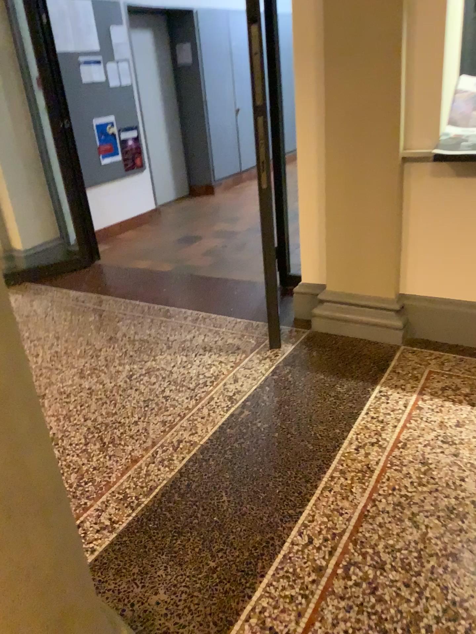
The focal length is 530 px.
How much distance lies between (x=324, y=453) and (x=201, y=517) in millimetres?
560

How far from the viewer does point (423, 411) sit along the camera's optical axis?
7.45ft

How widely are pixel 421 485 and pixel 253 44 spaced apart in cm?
192

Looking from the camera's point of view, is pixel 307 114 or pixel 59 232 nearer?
pixel 307 114

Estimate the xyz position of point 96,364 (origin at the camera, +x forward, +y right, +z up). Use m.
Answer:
(2.97, -0.79, -0.31)

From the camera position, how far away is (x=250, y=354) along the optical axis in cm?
290

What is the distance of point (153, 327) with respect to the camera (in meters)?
3.37

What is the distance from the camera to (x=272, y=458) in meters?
2.09

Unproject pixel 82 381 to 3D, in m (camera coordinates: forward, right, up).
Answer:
(2.81, -0.83, -0.38)

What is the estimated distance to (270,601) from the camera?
4.99 ft

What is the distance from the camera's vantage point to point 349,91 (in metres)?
2.53

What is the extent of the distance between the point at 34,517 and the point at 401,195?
233cm

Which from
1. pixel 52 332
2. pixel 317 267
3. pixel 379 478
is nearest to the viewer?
pixel 379 478

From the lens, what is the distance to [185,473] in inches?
81.1

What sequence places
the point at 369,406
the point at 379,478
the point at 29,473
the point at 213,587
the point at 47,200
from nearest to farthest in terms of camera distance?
the point at 29,473, the point at 213,587, the point at 379,478, the point at 369,406, the point at 47,200

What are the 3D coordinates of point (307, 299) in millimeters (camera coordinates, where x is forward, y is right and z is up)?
(3115, 417, 62)

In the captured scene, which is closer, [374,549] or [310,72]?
[374,549]

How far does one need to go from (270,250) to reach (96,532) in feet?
6.01

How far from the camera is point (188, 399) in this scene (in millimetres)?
2549

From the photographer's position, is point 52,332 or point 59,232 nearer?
point 52,332

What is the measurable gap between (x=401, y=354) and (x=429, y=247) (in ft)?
1.86

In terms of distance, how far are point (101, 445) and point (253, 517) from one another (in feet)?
2.60

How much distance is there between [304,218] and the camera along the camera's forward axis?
9.79 feet
